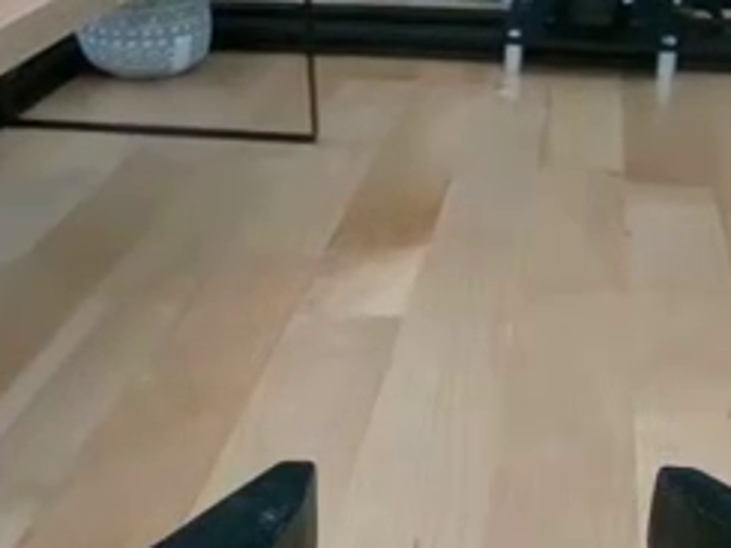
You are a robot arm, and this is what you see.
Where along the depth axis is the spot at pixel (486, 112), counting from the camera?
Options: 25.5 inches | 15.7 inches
25.5 inches
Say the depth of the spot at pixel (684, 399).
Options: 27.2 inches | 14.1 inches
14.1 inches
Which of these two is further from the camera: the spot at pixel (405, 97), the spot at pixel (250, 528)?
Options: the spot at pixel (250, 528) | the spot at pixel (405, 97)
the spot at pixel (405, 97)
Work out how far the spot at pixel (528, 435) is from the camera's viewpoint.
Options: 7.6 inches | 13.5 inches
13.5 inches
